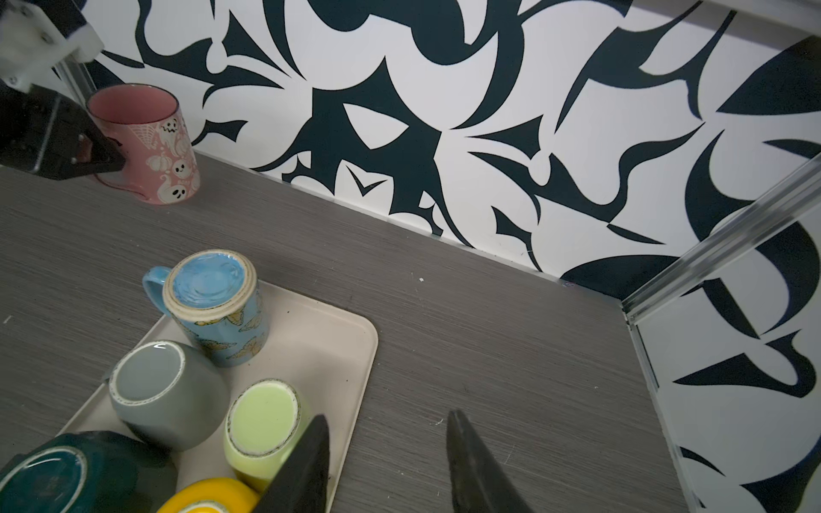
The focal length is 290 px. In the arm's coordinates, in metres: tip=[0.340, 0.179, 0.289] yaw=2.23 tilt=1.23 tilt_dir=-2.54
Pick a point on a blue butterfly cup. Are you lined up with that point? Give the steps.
Blue butterfly cup: pixel (217, 311)
Spot straight below the gripper: (354, 512)
Offset right in the picture ≈ -0.150 m
Offset up in the picture ≈ 0.128 m
Picture right, in the arm's axes = (cos(yaw), sin(yaw)) = (cos(2.23), sin(2.23)) = (-0.612, 0.790)
Picture up, in the arm's axes = (-sin(yaw), cos(yaw)) = (-0.790, -0.612)
Move = offset right × picture right + offset up × picture up = -0.150 × (-0.612, 0.790) + 0.128 × (-0.790, -0.612) = (-0.009, -0.197) m
Target = tip + move = (0.340, 0.179) + (-0.009, -0.197) = (0.331, -0.018) m
Distance to move = √((-0.009)² + (-0.197)²) = 0.197 m
Lined up (within 0.02 m)? 0.197 ≥ 0.02, so no
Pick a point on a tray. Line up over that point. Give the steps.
Tray: pixel (347, 338)
Spot straight below the gripper: (354, 512)
Offset right in the picture ≈ -0.029 m
Offset up in the picture ≈ 0.176 m
Picture right, in the arm's axes = (cos(yaw), sin(yaw)) = (cos(2.23), sin(2.23)) = (-0.612, 0.790)
Picture up, in the arm's axes = (-sin(yaw), cos(yaw)) = (-0.790, -0.612)
Move = offset right × picture right + offset up × picture up = -0.029 × (-0.612, 0.790) + 0.176 × (-0.790, -0.612) = (-0.121, -0.131) m
Target = tip + move = (0.340, 0.179) + (-0.121, -0.131) = (0.219, 0.048) m
Distance to move = √((-0.121)² + (-0.131)²) = 0.178 m
Lined up before the move (within 0.02 m)? 0.178 ≥ 0.02, so no
